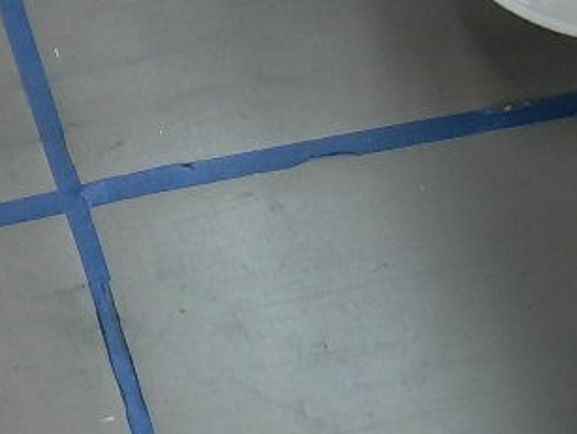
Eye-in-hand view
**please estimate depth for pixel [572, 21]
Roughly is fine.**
30 cm.

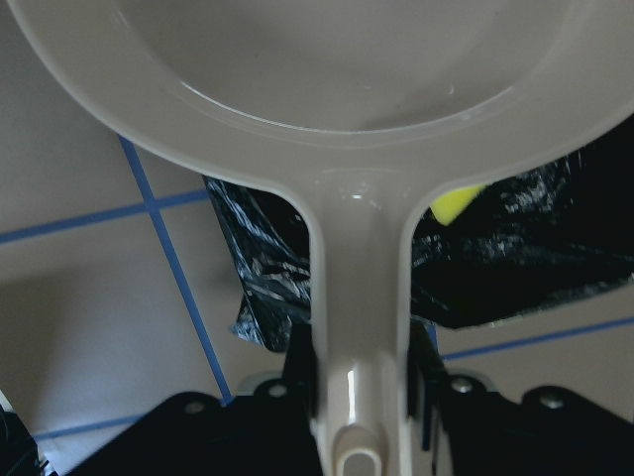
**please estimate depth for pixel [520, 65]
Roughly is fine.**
19 cm.

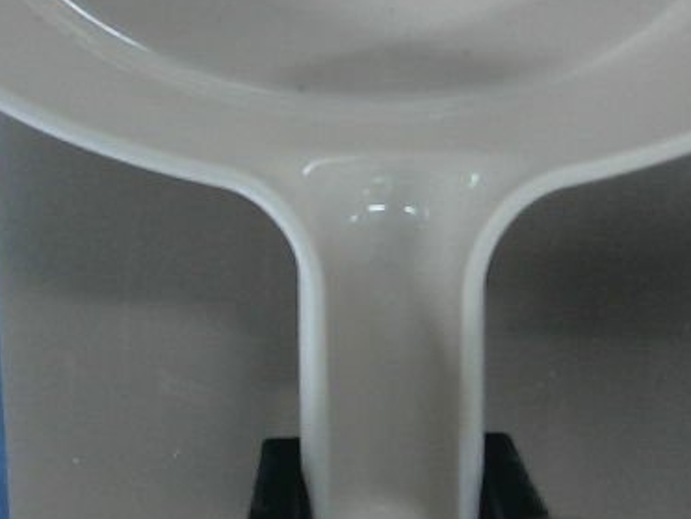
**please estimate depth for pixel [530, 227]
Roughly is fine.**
21 cm.

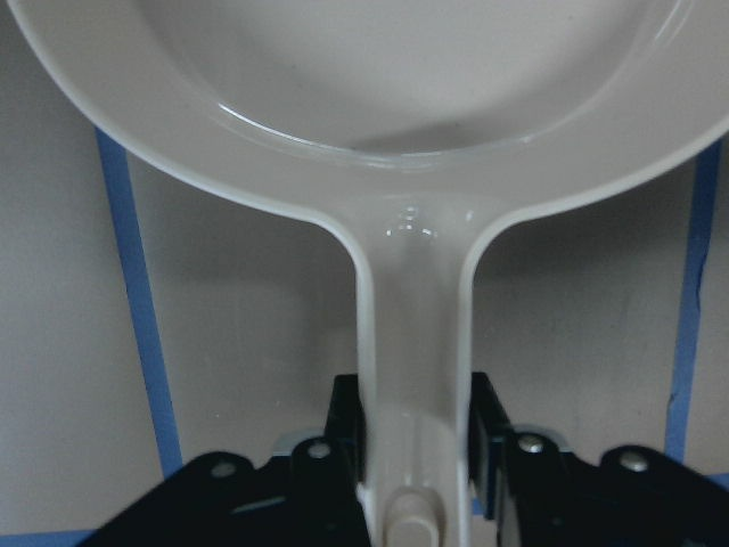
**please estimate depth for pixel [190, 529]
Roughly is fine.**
9 cm.

